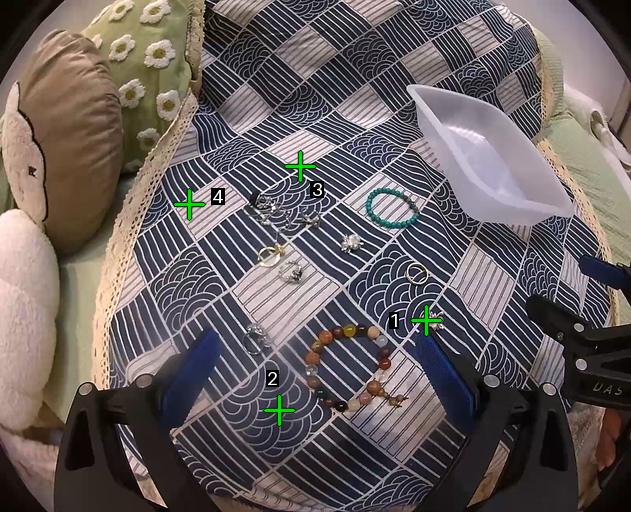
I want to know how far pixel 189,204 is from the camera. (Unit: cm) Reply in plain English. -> I'd say 26.9 cm.
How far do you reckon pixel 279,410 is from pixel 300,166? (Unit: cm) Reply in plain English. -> Somewhere around 27.3 cm.
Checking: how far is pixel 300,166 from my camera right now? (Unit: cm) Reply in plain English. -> It's about 29.4 cm away.
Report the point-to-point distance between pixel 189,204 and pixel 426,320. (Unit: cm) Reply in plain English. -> Approximately 29.3 cm.
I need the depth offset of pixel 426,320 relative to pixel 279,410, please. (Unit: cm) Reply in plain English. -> Estimated 3.0 cm.
